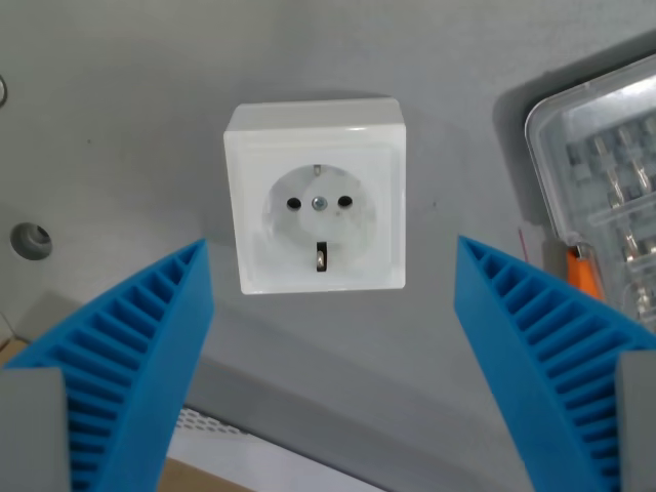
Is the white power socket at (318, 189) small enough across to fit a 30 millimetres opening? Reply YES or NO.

NO

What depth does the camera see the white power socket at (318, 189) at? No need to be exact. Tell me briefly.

Around 228 millimetres.

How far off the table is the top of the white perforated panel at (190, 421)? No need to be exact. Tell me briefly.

It reaches 19 millimetres.

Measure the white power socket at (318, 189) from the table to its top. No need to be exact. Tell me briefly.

It stands 50 millimetres high.

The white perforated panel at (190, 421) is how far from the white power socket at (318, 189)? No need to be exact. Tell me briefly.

Roughly 140 millimetres in a straight line.

